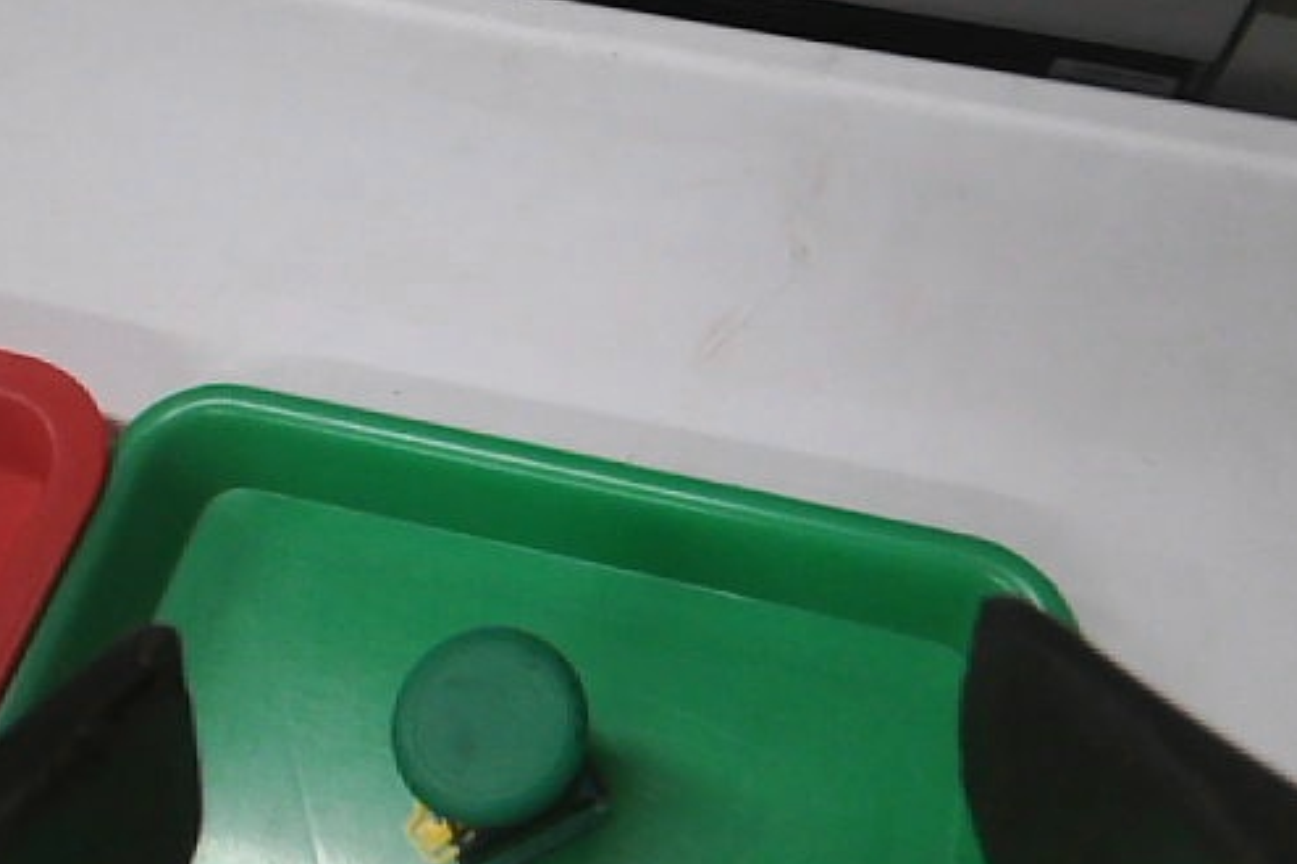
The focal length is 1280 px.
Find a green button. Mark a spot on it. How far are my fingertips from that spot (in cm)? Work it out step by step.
Where the fingertips would meet: pixel (592, 710), depth ~ 11.7 cm
Green button: pixel (489, 710), depth ~ 24.4 cm
Forward = object depth - fingertip depth = 24.4 - 11.7 = 12.7 cm
Right of the fingertips ~ -1.9 cm
Down from the fingertips ~ 3.4 cm
Distance = sqrt(forward**2 + right**2 + down**2) = sqrt(12.7**2 + (-1.9)**2 + 3.4**2) = 13.3 cm
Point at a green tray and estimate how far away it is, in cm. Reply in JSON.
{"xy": [765, 644], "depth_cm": 32.5}
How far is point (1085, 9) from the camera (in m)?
0.400
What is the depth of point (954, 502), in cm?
34.1
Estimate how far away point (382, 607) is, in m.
0.336
